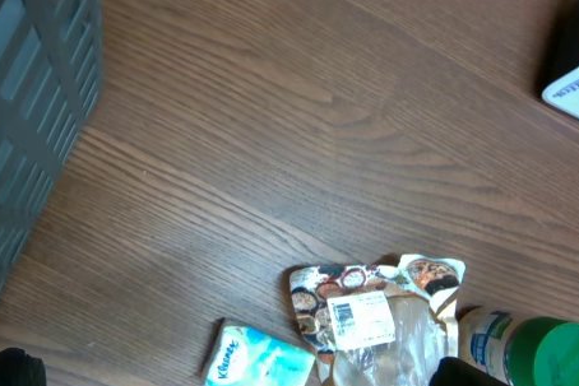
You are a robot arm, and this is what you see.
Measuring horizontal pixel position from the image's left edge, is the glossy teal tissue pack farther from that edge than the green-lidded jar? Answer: No.
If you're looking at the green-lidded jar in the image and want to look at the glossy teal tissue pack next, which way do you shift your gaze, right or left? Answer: Left.
